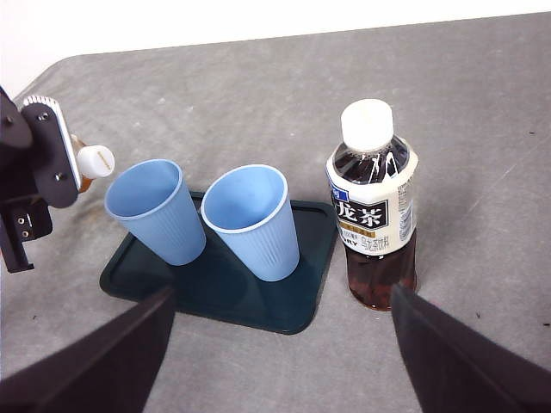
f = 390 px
### Taking max over x of the image's centre point and the dark bottle seen at (372, 207), which would be picked, the object or the centre?
the object

### If the gripper moved sideways into the dark bottle seen at (372, 207), which side of the gripper, right or left, would trail behind the contact, as the camera sees it?
left

